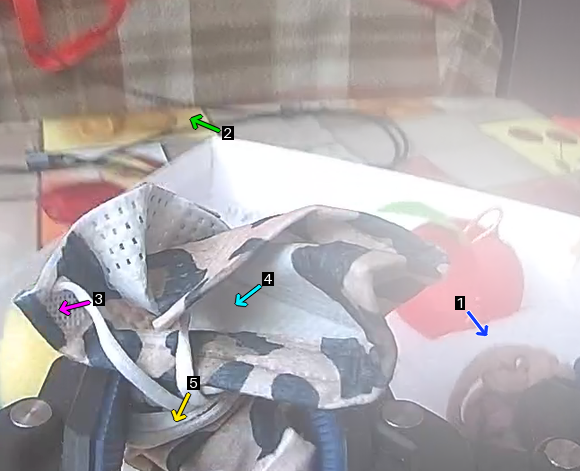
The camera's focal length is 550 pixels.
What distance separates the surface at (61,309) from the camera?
~0.091 m

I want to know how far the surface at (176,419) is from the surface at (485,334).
~0.147 m

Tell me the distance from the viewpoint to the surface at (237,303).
~0.094 m

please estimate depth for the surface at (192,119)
~0.502 m

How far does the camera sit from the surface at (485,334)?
~0.202 m

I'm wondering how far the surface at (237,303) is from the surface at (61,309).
~0.032 m

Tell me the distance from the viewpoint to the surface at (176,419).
~0.091 m

